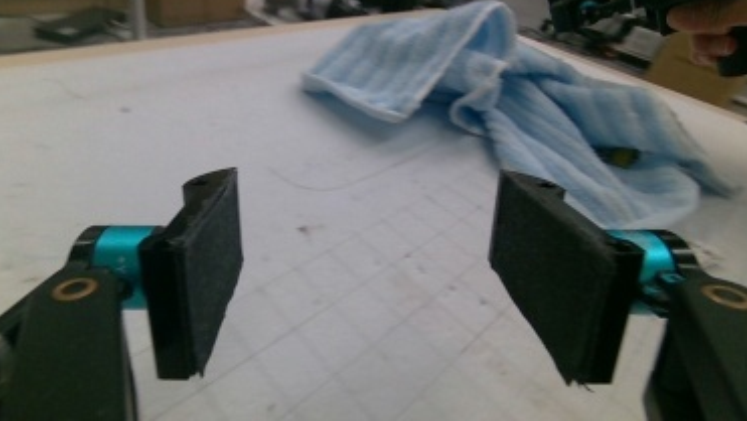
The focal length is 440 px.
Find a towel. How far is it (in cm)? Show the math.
Pixel: (502, 97)
Edge pixels: (361, 27), (727, 195)
Apparent size = sqrt((727 - 361)^2 + (195 - 27)^2) = 403 px
Actual size ≈ 29.6 cm
Distance from the camera = focal length * actual size / apparent size = 440 * 29.6 / 403 = 32.3 cm
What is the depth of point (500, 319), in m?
0.189
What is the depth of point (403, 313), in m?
0.184
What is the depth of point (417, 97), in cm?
30.2
